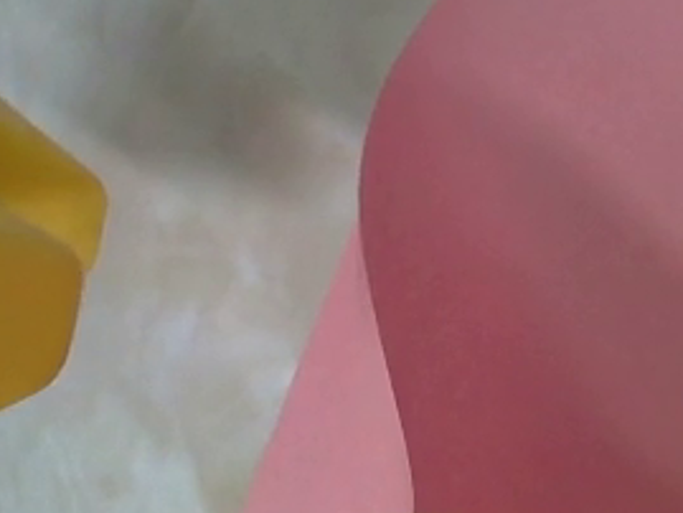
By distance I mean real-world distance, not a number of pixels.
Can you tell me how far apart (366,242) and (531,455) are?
0.141ft

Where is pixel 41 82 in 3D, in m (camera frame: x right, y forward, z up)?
(-0.068, 0.230, 0.040)

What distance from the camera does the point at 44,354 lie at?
0.10 m

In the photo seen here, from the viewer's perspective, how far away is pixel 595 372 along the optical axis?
12.8 cm

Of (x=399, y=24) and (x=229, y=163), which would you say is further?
(x=229, y=163)

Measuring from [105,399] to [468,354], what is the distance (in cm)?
8.9

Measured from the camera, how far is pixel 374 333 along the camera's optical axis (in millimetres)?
154

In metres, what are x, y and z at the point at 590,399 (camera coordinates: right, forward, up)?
(0.032, 0.128, -0.018)

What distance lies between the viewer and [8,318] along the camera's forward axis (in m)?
0.10

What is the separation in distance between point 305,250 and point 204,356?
3.1cm

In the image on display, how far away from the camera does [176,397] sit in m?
0.19

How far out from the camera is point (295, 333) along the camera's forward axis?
6.55 inches

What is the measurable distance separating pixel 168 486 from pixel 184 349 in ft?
0.08

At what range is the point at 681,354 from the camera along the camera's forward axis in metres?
0.12

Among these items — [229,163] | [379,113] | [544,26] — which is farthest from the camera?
[229,163]

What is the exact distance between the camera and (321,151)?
166mm

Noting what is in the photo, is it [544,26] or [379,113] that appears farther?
[379,113]

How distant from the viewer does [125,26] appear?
0.21 metres

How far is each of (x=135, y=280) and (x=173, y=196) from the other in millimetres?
19

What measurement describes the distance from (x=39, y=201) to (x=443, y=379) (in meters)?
0.06

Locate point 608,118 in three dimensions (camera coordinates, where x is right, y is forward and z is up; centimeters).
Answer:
(3.5, 12.9, 1.8)

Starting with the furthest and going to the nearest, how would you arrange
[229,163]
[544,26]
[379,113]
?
1. [229,163]
2. [379,113]
3. [544,26]

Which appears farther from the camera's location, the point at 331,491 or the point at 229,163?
the point at 229,163
